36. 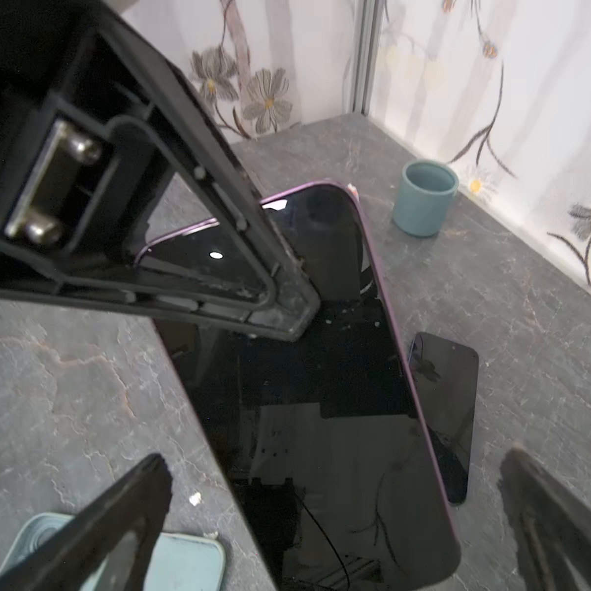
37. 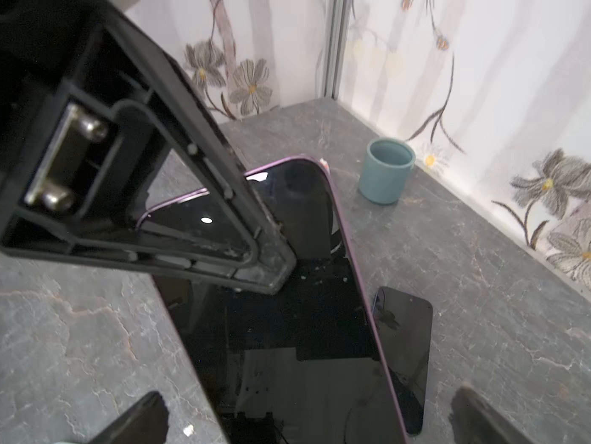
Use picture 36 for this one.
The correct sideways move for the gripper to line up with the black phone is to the right.
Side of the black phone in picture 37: right.
